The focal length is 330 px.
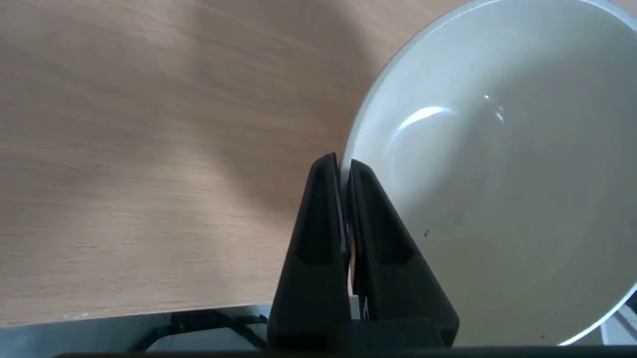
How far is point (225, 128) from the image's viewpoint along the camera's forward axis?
0.153m

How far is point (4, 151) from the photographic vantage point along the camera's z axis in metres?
0.107

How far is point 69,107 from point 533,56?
0.614 feet

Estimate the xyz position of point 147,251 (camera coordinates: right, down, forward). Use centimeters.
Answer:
(-6.7, 2.7, 12.7)

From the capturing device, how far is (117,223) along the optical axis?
12.2cm

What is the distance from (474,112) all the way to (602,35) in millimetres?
53

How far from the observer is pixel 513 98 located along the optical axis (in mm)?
153

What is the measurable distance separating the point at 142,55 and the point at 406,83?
11.2 centimetres

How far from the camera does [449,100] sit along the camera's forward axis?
0.153 m

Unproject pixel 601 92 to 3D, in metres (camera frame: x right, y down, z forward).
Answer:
(0.120, -0.038, 0.135)

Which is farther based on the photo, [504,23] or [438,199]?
[438,199]

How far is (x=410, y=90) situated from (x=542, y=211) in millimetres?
92

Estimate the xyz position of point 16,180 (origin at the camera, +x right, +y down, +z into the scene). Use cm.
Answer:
(-10.2, -0.1, 10.7)

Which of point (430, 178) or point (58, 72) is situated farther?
point (430, 178)

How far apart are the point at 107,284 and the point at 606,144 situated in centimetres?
21.5

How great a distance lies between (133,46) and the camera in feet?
0.442

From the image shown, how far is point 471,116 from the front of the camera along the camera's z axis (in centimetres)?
15.9

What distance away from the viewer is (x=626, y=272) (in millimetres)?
135

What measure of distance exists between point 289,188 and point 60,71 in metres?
0.105

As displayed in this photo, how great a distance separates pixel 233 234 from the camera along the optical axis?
147mm

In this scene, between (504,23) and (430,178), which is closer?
(504,23)
